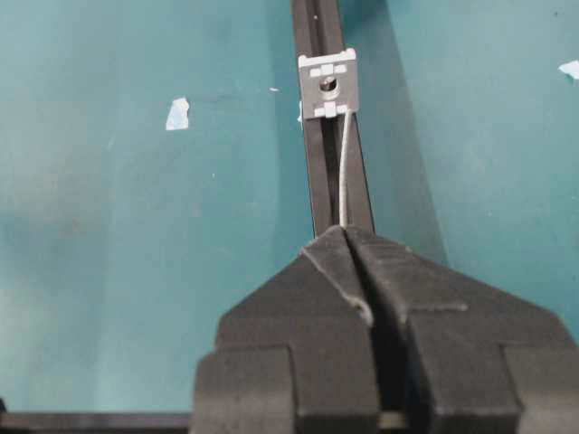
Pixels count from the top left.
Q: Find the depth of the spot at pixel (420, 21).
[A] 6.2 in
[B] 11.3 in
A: B
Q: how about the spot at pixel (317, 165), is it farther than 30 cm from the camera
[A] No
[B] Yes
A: A
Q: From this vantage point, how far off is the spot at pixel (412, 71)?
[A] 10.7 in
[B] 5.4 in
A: A
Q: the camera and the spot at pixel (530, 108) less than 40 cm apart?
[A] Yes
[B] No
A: A
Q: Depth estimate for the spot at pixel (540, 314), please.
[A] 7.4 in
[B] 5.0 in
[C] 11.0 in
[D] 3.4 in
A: D
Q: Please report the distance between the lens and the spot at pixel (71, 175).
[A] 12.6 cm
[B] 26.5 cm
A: B
